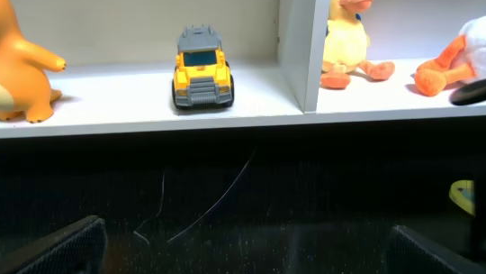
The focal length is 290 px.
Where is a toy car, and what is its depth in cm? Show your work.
Pixel: (203, 86)
Edges: (176, 68), (229, 65)
Size in pixels = sqrt((229 - 176)^2 + (68 - 65)^2) = 53 px
Physical size ≈ 5.2 cm
Depth = focal length * physical size / size in pixels = 290 * 5.2 / 53 = 28.5 cm
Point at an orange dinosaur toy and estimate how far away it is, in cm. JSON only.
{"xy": [7, 60], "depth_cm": 26.3}
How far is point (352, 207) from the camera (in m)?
0.309
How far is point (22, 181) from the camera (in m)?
0.375
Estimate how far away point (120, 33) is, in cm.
42.7
